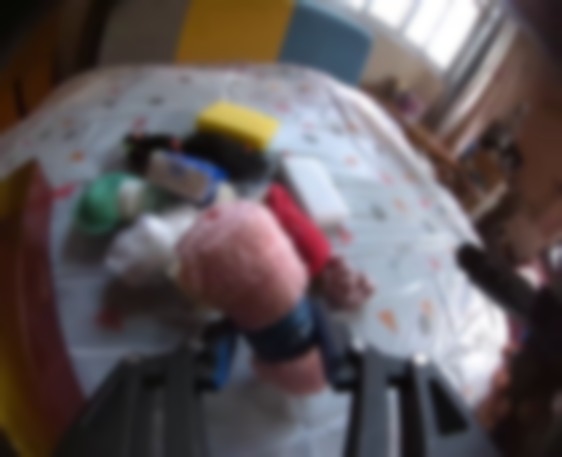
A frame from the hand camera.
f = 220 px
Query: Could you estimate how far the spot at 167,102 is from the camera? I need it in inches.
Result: Estimated at 11.7 inches.
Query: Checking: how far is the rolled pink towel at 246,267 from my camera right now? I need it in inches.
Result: It's about 2.9 inches away.
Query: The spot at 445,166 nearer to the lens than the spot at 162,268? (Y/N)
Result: N
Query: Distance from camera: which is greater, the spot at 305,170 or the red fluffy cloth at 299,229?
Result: My answer is the spot at 305,170.
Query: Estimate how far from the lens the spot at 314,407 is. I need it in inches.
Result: It's 5.2 inches away.
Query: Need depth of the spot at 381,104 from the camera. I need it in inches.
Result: About 31.0 inches.
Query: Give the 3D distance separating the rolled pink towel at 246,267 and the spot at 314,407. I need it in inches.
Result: I get 5.4 inches.
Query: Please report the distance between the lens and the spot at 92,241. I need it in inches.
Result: Estimated at 5.5 inches.
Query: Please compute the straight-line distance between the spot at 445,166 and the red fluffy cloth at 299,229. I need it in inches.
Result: Straight line: 41.4 inches.
